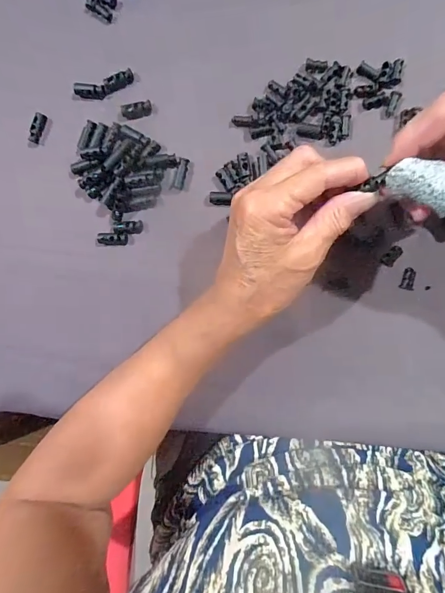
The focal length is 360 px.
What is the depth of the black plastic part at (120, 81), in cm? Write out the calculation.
Endpoints: (104, 87), (134, 74)
True span ≈ 2.6 cm
Span in pixels = √((134 - 104)² + (87 - 74)²) = 33 px
Depth = focal length × true span / span in pixels = 360 × 2.6 / 33 = 28.4 cm
